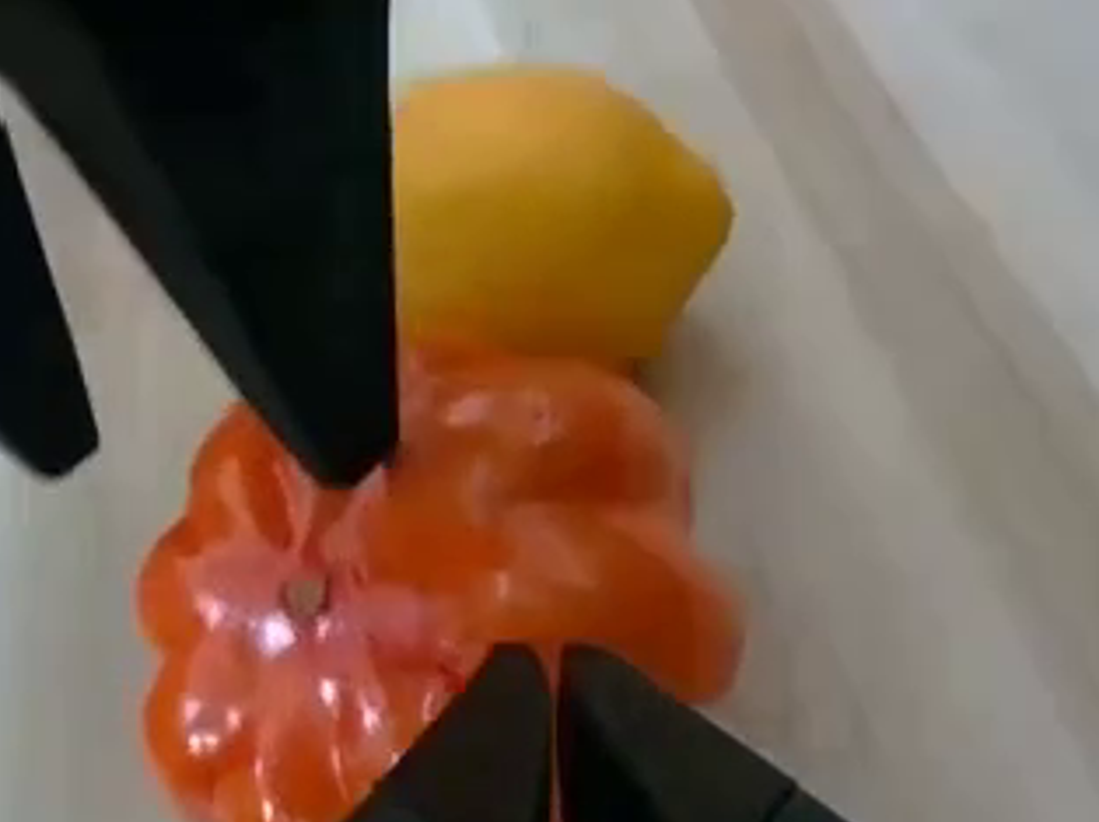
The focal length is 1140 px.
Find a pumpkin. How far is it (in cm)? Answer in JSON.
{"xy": [323, 599], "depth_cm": 13.3}
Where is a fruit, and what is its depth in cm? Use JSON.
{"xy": [558, 204], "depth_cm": 17.1}
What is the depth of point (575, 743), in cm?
8.9
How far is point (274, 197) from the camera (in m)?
0.108
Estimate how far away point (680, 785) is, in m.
0.075
